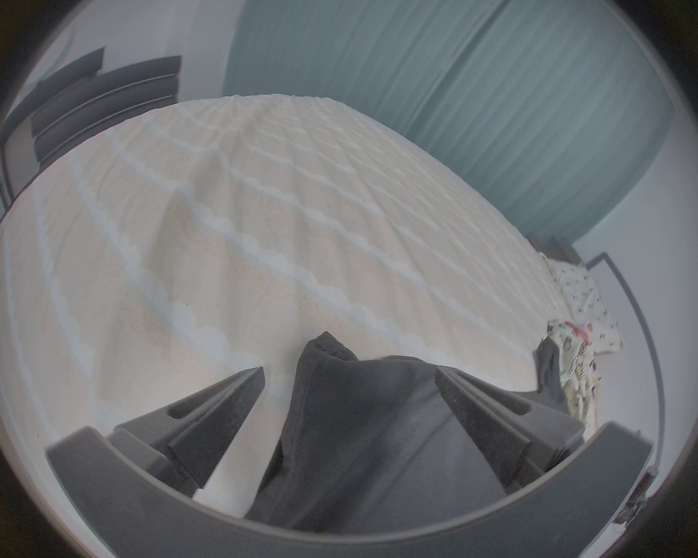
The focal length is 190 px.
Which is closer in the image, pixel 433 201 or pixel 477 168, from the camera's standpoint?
pixel 433 201

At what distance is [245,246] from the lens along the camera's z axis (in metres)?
0.14

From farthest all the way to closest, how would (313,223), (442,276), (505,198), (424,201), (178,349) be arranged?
(505,198) > (424,201) > (442,276) > (313,223) > (178,349)

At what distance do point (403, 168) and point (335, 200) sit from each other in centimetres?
31.9

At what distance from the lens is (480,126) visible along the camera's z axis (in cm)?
81.5

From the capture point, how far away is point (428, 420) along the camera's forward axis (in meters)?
0.12

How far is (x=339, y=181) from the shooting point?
258 millimetres

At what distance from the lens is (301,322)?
0.13 metres

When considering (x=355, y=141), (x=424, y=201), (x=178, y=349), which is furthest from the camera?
(x=355, y=141)

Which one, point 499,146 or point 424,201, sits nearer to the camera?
point 424,201

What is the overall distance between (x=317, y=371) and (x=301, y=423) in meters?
0.03

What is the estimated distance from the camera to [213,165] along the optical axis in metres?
0.17

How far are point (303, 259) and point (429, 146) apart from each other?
4.410ft

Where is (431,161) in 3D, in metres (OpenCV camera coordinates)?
(0.357, -0.507, 0.695)

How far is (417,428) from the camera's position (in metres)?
0.11

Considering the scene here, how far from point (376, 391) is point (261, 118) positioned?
494mm

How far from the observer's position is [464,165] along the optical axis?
1.02m

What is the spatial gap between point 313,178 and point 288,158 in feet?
0.20

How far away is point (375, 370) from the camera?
10.9 centimetres

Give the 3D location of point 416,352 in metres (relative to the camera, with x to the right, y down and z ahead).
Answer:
(0.060, 0.065, 0.155)

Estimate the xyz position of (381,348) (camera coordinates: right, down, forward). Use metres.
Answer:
(0.027, 0.055, 0.145)

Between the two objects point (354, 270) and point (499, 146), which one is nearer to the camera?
point (354, 270)

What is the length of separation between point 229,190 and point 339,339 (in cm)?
18.2
